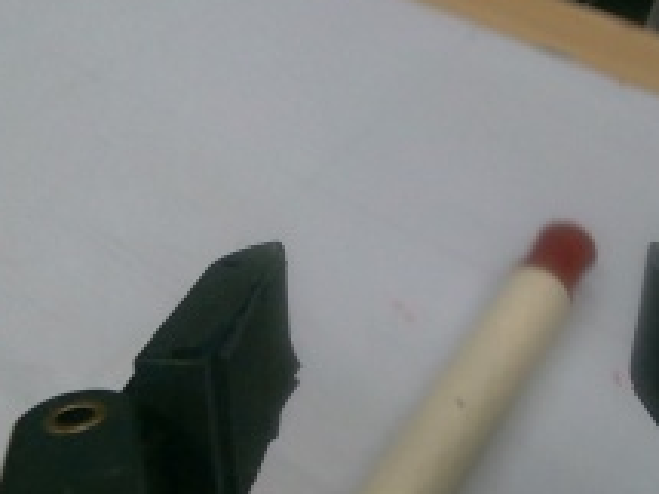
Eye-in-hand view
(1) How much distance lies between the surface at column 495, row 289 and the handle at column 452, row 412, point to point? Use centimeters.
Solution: 5.5 cm.
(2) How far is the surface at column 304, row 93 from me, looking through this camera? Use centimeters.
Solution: 31.0 cm.
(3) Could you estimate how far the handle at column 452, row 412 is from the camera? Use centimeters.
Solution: 19.7 cm.
